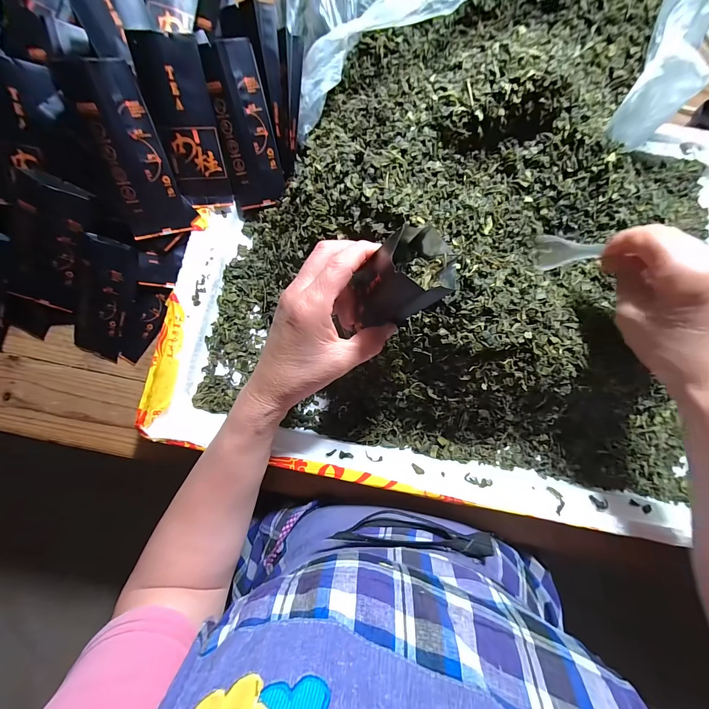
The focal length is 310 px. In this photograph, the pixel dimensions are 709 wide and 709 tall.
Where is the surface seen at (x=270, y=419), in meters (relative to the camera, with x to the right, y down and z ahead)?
(-0.065, 0.050, 0.238)

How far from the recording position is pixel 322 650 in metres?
0.148

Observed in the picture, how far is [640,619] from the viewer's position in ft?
1.574

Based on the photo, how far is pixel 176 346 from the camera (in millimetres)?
302

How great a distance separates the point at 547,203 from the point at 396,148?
16.5 cm

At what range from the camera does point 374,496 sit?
343mm

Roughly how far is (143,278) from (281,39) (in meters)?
0.271

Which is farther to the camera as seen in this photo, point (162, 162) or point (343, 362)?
point (162, 162)

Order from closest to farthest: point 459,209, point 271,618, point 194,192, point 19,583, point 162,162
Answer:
point 271,618, point 459,209, point 162,162, point 194,192, point 19,583

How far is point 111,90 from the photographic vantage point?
0.808ft

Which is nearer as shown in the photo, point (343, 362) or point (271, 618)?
point (271, 618)

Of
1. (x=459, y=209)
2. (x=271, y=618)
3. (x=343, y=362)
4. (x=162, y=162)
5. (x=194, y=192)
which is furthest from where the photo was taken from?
(x=194, y=192)

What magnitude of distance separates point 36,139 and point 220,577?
0.429 metres

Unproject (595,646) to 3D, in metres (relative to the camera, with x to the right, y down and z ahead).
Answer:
(0.397, 0.481, 0.505)

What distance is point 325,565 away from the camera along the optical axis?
0.205 m

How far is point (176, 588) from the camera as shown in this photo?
0.248 meters

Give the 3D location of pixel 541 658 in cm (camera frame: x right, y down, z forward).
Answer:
(10.3, 16.7, 16.9)

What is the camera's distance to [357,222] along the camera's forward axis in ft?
0.845

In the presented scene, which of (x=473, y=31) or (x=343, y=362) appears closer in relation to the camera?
(x=343, y=362)

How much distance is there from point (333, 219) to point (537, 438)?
0.979ft

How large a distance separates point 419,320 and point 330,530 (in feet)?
0.701

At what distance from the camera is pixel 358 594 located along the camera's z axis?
17.8cm

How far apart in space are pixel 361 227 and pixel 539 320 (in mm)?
163
